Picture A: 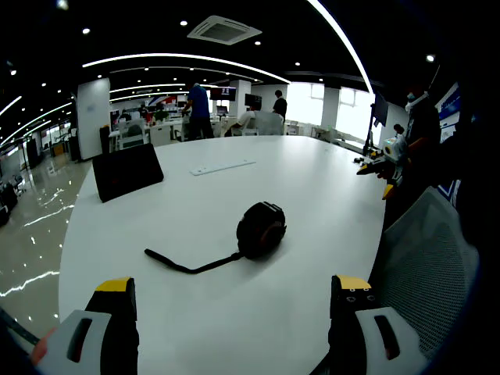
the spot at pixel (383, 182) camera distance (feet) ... 2.5
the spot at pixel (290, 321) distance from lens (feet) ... 0.6
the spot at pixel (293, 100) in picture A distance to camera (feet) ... 17.9
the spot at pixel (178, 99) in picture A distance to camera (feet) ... 17.7
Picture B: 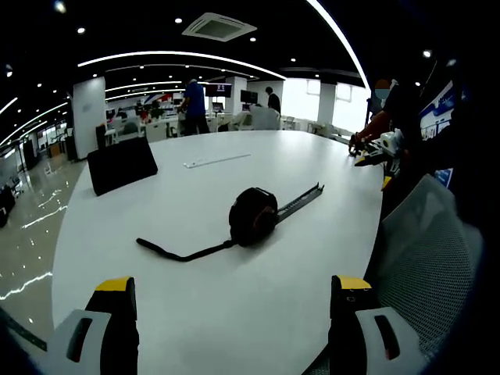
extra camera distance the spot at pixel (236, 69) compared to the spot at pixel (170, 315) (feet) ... 14.4
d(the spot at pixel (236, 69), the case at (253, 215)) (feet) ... 20.7
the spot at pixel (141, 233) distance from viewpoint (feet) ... 0.9
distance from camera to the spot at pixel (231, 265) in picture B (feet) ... 0.8
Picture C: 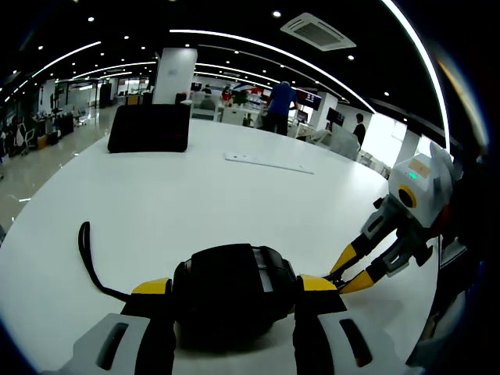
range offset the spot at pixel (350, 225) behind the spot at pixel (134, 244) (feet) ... 0.5
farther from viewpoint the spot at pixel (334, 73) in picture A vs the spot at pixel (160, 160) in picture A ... spot at pixel (334, 73) in picture A
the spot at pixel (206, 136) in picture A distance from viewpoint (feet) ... 10.2
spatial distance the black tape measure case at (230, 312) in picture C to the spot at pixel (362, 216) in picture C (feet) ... 1.4
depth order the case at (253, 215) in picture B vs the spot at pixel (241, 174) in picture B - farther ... spot at pixel (241, 174) in picture B
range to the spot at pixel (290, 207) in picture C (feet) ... 1.0
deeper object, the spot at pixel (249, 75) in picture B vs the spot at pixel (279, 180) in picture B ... spot at pixel (249, 75) in picture B
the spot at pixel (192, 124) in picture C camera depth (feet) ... 2.4
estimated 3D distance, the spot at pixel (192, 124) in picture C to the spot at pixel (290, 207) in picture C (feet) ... 2.1
